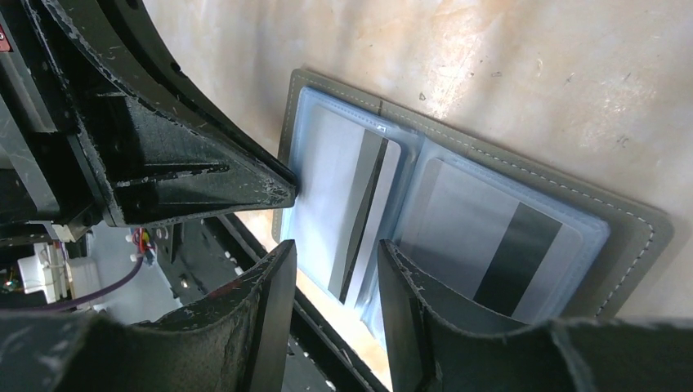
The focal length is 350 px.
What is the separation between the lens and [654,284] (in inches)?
3.75

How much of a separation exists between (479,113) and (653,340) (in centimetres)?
10.0

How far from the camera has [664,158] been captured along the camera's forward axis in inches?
3.53

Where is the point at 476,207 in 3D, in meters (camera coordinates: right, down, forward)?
(0.042, 0.003, 0.115)

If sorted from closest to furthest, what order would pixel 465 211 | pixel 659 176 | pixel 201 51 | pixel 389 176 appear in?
pixel 659 176, pixel 465 211, pixel 389 176, pixel 201 51

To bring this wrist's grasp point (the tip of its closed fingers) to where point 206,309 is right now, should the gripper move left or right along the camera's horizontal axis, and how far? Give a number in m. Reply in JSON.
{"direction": "left", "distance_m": 0.027}

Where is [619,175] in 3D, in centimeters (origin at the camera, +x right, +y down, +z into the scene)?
(7.6, -0.6, 9.7)

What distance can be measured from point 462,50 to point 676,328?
0.109 metres

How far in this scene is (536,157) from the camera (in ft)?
0.362

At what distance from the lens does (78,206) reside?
0.151m

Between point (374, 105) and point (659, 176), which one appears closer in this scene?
point (659, 176)

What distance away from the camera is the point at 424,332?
0.226ft

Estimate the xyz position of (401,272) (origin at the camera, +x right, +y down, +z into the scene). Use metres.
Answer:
(0.016, 0.022, 0.104)

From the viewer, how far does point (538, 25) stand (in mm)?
104

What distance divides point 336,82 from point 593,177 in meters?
0.111

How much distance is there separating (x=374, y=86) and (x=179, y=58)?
0.204m

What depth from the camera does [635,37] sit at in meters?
0.090

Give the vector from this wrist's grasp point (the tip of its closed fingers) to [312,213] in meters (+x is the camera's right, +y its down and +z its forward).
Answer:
(-0.013, -0.013, 0.031)

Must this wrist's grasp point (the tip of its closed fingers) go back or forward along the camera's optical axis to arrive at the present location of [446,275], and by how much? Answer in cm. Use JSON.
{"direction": "back", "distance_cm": 2.1}

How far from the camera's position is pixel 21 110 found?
12.7cm

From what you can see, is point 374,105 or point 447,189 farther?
point 374,105

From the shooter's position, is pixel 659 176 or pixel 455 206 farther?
pixel 455 206

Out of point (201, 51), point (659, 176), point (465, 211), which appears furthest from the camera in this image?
point (201, 51)

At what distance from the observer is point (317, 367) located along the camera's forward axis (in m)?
0.217

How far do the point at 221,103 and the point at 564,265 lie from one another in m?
0.224

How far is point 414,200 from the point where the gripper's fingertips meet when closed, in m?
0.039
